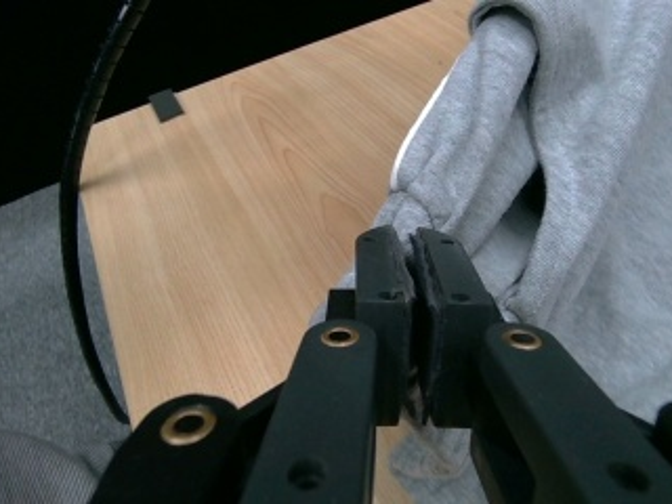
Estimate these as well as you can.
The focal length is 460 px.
range to the point at (137, 320) (inches): 9.8
range to the point at (305, 82) (inches): 15.1
range to the point at (97, 418) (inches): 36.5
range to the point at (309, 259) (inches): 10.2
range to the point at (156, 320) (inches): 9.7
range to the point at (360, 190) (inches): 11.4
the point at (269, 337) observed depth (inches): 9.0
line length the point at (305, 82) to the point at (97, 418) (inches): 33.2
